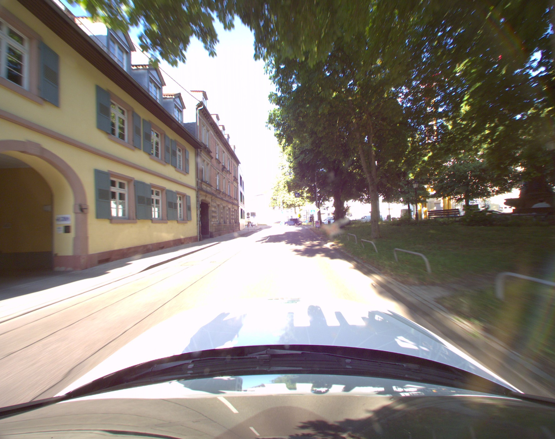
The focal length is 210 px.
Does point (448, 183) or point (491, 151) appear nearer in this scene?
point (491, 151)

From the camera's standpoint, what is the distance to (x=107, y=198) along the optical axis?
27.8 ft

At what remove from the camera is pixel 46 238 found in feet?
26.7

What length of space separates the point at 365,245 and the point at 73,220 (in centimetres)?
1144

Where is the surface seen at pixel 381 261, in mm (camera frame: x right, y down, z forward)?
(3041, 1295, 6332)

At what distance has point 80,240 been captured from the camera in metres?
7.40

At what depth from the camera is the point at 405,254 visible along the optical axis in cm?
685

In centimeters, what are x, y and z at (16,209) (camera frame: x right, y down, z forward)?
(-1040, -33, 816)

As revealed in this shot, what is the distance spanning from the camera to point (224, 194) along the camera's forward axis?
2604 centimetres

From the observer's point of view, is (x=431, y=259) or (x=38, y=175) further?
(x=38, y=175)

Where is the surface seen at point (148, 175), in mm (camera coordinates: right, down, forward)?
(-7216, -2265, 11273)

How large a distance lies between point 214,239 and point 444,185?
28.9 m

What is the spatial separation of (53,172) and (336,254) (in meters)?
10.7

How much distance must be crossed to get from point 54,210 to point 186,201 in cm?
753

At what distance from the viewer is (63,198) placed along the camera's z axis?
24.3 feet

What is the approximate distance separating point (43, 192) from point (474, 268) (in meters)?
14.4

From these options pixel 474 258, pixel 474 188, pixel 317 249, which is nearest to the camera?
pixel 474 258

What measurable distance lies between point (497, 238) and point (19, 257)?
17918mm

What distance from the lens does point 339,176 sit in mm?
21184

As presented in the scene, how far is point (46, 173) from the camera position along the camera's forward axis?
8201mm

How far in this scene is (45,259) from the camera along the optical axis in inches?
320

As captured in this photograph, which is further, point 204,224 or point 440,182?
point 440,182

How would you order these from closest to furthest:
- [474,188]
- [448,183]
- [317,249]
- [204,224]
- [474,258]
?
[474,258]
[317,249]
[204,224]
[474,188]
[448,183]
